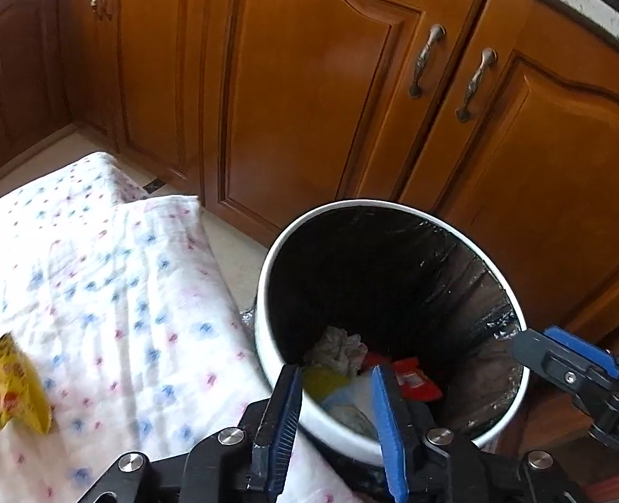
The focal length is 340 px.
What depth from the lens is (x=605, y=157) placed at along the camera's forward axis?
0.951 ft

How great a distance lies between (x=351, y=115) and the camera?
1.579 feet

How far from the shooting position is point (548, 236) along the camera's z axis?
1.308 feet

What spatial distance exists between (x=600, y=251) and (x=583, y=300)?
0.321 ft

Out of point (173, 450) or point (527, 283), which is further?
point (527, 283)

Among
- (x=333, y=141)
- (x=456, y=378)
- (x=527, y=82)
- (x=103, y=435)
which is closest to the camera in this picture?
(x=103, y=435)

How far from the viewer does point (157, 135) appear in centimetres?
80.3

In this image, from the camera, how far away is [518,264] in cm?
45.4

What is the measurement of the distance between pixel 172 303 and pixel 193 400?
66mm

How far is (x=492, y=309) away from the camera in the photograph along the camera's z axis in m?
0.246

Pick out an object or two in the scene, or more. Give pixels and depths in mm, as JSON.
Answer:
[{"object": "round black-lined white bin", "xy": [465, 251], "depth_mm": 264}, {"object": "dotted white cloth", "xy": [142, 278], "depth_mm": 213}]

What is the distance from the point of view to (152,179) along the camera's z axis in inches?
38.48

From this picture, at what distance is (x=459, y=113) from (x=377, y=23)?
163mm

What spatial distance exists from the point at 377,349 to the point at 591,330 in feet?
1.338

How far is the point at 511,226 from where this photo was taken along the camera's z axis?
43.1cm

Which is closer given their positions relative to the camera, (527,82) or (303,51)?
(527,82)

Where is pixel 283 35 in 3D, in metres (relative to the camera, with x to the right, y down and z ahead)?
(-0.046, -0.344, 0.456)

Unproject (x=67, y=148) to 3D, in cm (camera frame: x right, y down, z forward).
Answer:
(-97.7, -44.0, 106.0)
